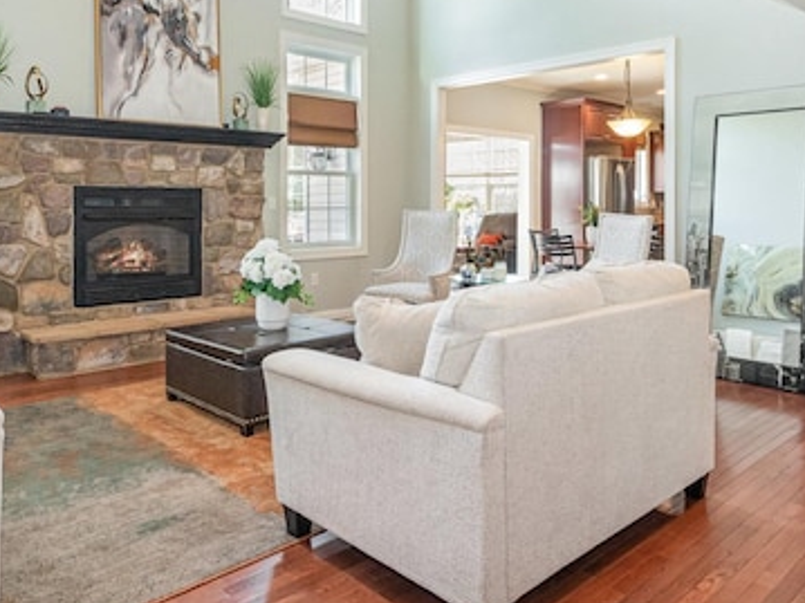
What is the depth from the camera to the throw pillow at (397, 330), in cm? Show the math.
Edges: (353, 306), (442, 306)
Actual span across the line of sight: about 27.9 cm
Span in the image = 442 - 353 = 89 px
Focal length: about 700 px
Distance from the camera = focal length * actual span / span in the image = 700 * 27.9 / 89 = 219.4 cm
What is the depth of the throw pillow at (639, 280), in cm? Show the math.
Edges: (598, 286), (689, 277)
Actual span across the line of sight: about 32.9 cm
Span in the image = sqrt((689 - 598)^2 + (286 - 277)^2) = 91 px
Distance from the camera = focal length * actual span / span in the image = 700 * 32.9 / 91 = 253.1 cm
